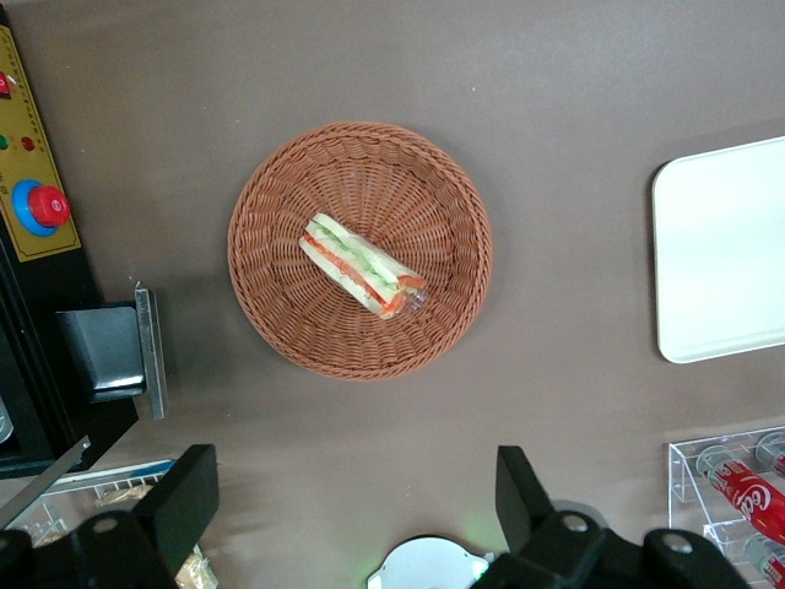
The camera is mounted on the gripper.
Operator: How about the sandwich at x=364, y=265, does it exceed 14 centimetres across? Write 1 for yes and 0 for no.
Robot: 0
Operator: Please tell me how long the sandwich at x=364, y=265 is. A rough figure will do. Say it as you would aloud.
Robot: Sixteen centimetres
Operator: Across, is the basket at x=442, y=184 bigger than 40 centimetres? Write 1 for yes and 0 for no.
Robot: 0
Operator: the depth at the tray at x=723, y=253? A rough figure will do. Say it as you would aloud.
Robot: Fifty-nine centimetres
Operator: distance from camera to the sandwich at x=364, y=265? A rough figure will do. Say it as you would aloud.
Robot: Forty-nine centimetres
